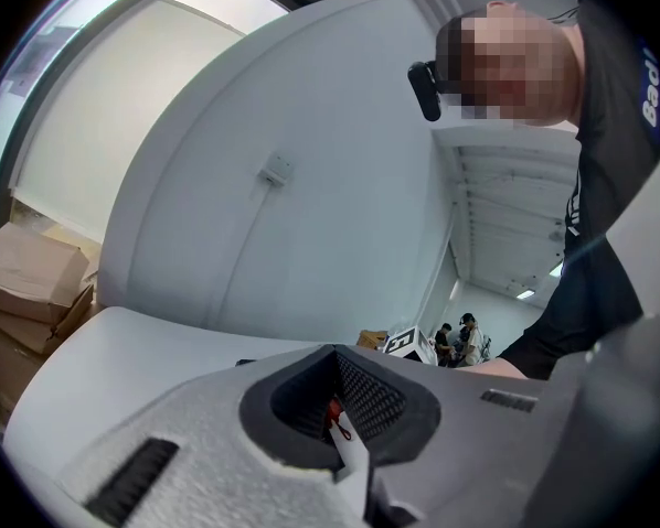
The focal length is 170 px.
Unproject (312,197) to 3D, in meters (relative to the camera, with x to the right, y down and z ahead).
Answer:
(-0.063, -0.243, 0.584)

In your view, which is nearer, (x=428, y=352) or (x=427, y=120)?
(x=428, y=352)

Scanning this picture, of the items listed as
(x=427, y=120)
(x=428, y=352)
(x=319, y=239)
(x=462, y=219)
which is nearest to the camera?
(x=428, y=352)

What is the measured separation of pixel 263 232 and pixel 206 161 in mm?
264

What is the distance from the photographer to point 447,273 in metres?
3.085

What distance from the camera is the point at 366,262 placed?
87.4cm

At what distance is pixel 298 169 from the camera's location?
52.1 cm

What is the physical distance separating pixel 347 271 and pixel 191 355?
666 mm

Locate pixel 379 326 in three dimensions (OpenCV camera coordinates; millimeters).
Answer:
(365, 470, 1166)

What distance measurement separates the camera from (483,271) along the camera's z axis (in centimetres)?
319.6

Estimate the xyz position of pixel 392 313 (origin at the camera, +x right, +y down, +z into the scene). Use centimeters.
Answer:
(49.8, 39.9, 125.4)

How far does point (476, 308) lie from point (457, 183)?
399.6 cm

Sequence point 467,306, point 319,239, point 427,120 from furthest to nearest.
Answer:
point 467,306 > point 427,120 > point 319,239

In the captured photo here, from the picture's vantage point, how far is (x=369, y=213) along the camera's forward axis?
2.599 ft

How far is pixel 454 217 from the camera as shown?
1.771 metres

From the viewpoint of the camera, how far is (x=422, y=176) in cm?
106.6

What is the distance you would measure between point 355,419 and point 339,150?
757 mm

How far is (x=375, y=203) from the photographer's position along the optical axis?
0.804 m

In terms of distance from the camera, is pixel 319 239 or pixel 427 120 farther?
pixel 427 120

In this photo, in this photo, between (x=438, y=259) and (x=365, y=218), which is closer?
(x=365, y=218)

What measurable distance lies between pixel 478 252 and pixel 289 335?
387.2 cm

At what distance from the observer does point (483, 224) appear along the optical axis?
2004mm

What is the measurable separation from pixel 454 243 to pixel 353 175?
2.908m
